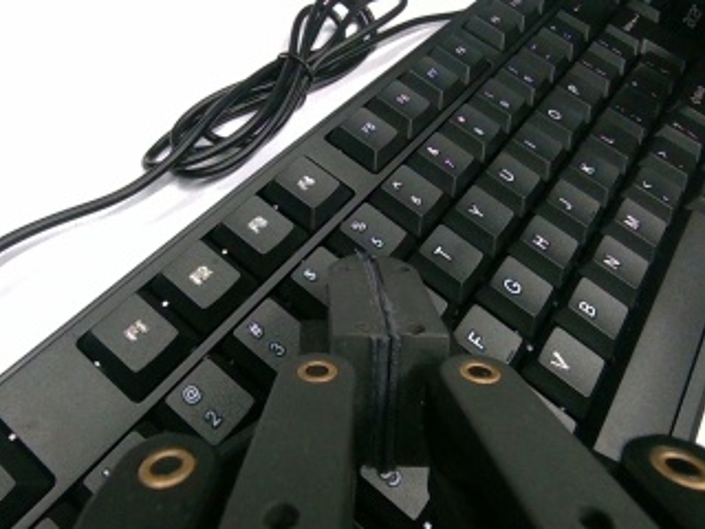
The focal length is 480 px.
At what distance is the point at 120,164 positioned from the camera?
14.3 centimetres

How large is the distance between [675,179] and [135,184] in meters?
0.168

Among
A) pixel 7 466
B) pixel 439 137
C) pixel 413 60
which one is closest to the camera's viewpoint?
pixel 7 466

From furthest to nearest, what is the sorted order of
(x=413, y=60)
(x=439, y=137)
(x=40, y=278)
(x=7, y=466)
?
(x=413, y=60)
(x=439, y=137)
(x=40, y=278)
(x=7, y=466)

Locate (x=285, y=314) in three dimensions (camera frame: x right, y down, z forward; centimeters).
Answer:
(-1.5, 1.1, 10.6)

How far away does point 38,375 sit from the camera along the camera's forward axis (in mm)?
92

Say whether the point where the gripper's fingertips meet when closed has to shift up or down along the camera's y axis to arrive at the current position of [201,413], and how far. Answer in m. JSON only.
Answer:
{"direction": "down", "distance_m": 0.023}

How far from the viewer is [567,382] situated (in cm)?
11.4

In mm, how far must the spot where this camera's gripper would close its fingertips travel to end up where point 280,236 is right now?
25

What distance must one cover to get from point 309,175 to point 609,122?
11.0cm

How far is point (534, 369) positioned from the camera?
0.374 feet

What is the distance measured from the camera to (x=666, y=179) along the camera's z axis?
159mm

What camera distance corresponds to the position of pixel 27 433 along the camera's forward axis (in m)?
0.087

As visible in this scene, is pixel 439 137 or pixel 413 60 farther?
pixel 413 60

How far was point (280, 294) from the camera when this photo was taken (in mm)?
114

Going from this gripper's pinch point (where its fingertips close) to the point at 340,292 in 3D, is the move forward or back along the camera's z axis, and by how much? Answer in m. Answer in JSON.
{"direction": "back", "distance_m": 0.027}

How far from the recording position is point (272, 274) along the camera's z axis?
0.376 ft

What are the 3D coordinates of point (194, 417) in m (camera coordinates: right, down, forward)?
(-0.031, 0.030, 0.091)

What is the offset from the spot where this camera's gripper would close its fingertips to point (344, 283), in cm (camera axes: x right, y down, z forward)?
(-0.5, -0.3, -2.4)

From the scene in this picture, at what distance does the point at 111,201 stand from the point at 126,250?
1.4 centimetres

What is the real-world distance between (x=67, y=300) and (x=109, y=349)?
3.5 cm

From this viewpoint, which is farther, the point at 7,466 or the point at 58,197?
the point at 58,197

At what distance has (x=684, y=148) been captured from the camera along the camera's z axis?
6.65 inches

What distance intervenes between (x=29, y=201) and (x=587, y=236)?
16.1 cm

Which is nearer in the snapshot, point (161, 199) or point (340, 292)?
point (340, 292)

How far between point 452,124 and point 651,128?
0.080m

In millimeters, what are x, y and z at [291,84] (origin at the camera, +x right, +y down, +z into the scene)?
(-21, -61, 161)
